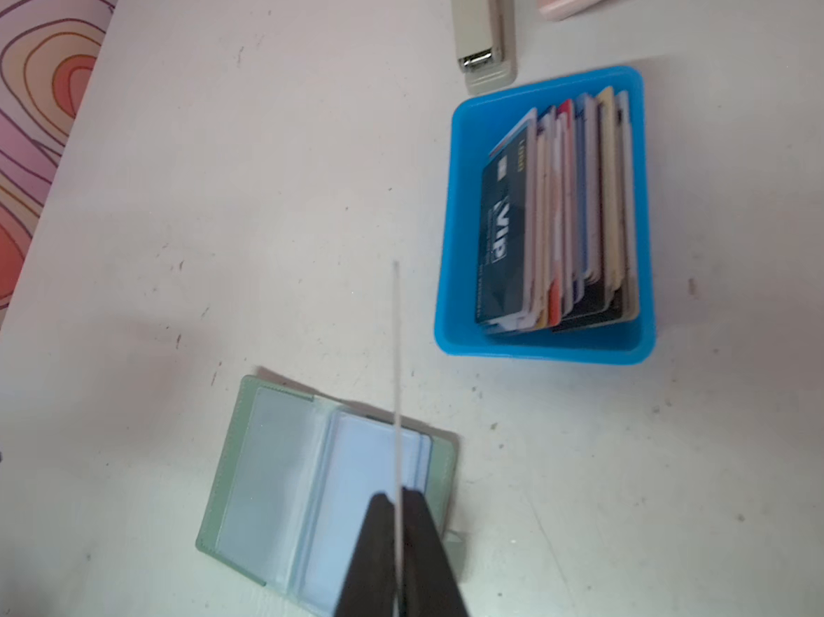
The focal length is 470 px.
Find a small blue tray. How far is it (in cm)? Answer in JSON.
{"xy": [485, 117], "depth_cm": 26.1}
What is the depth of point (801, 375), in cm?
18.9
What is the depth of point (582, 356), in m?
0.20
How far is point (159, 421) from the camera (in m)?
0.37
